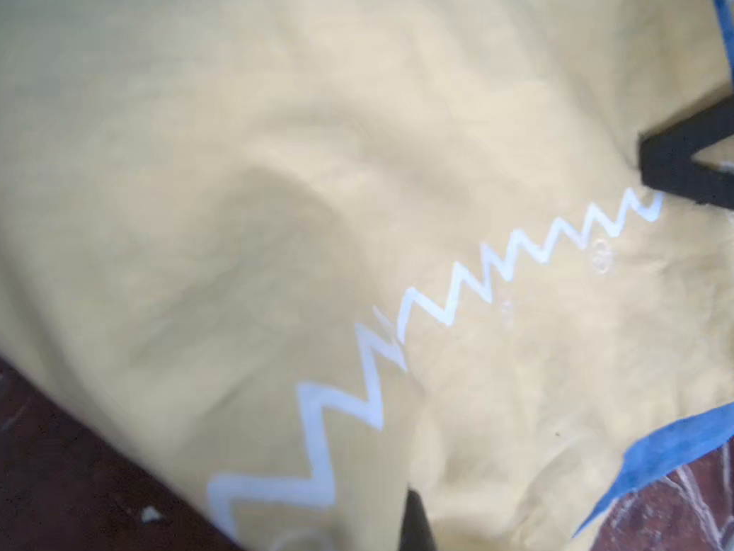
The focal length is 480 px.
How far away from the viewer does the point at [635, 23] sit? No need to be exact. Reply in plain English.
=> From the viewpoint of this photo, the point at [635, 23] is 16cm away.
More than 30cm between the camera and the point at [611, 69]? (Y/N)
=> N.
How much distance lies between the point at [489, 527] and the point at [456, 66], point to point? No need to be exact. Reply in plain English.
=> distance from the point at [489, 527] to the point at [456, 66] is roughly 12cm
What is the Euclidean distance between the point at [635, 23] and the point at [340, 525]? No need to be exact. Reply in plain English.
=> The actual distance between the point at [635, 23] and the point at [340, 525] is close to 18cm.
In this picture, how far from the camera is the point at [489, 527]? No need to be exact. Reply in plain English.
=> Seen from the camera, the point at [489, 527] lies at a depth of 14cm.
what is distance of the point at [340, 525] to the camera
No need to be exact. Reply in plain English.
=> Measured from the camera, the point at [340, 525] is 7cm away.
